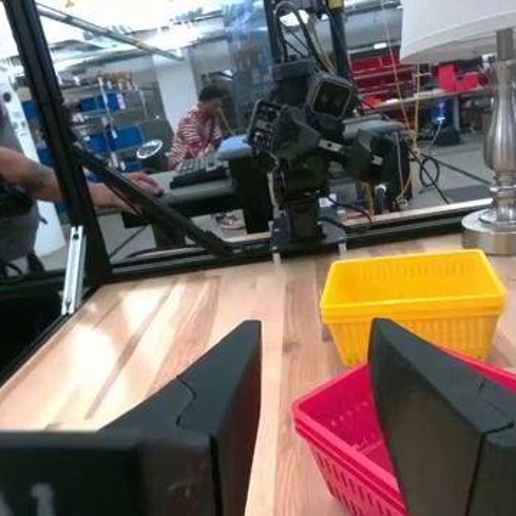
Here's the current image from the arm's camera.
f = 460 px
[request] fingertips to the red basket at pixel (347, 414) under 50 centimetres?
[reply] Yes
